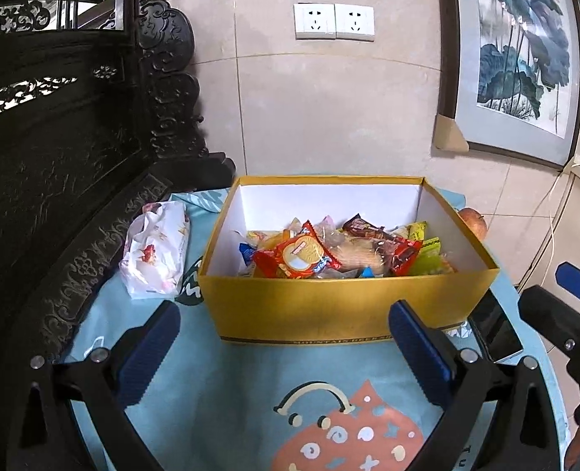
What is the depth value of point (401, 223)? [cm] 44.7 cm
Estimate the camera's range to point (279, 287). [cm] 21.9 cm
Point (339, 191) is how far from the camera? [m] 0.410 m
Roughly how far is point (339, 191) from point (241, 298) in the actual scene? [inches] 10.1 in
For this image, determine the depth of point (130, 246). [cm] 31.6 cm
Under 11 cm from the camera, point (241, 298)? No
